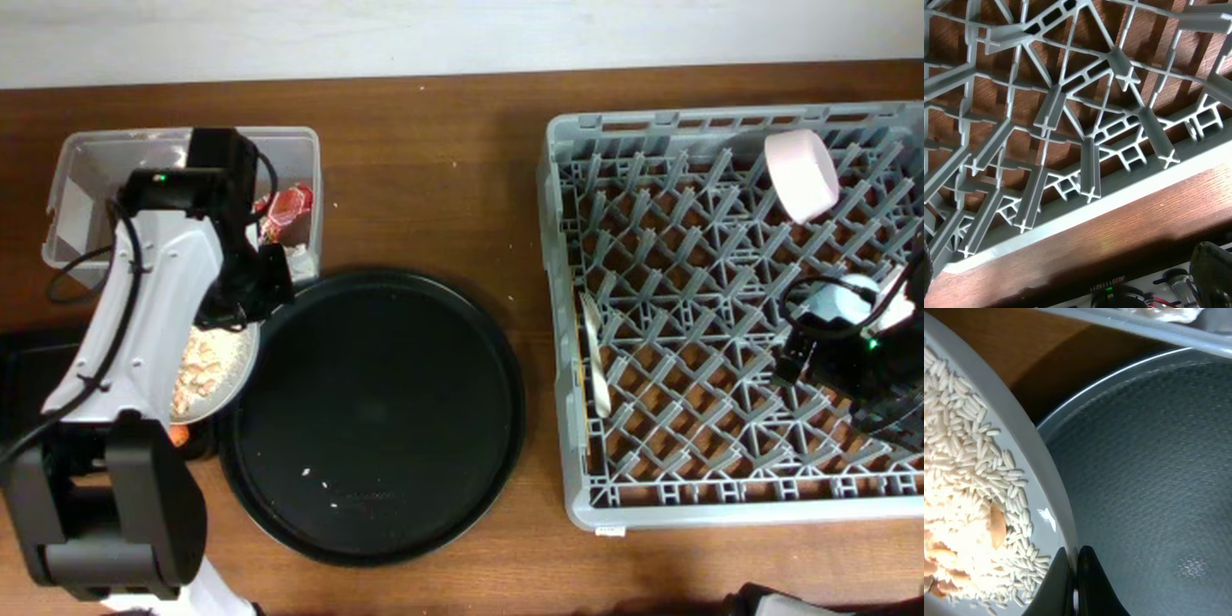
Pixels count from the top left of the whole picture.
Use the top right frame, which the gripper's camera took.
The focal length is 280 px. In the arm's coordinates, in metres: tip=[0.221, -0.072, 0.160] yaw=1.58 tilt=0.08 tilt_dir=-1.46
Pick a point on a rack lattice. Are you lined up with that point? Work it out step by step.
Rack lattice: at (1046, 111)
Going straight down, the gripper lands at: (1078, 117)
Offset right in the image ~ -0.018 m
Offset up in the image ~ 0.022 m
Image right, in the arm's axes = (cos(yaw), sin(yaw)) = (cos(1.58), sin(1.58)) = (-0.009, 1.000)
Image up, in the arm's axes = (-sin(yaw), cos(yaw)) = (-1.000, -0.009)
Move = offset right * image right + offset up * image up = -0.018 * (-0.009, 1.000) + 0.022 * (-1.000, -0.009) = (-0.022, -0.018) m
Target = tip + move = (0.221, -0.072) + (-0.022, -0.018) = (0.199, -0.090) m
Distance to move = sqrt((-0.022)**2 + (-0.018)**2) = 0.028 m
Lined up (within 0.02 m)? 0.028 >= 0.02, so no
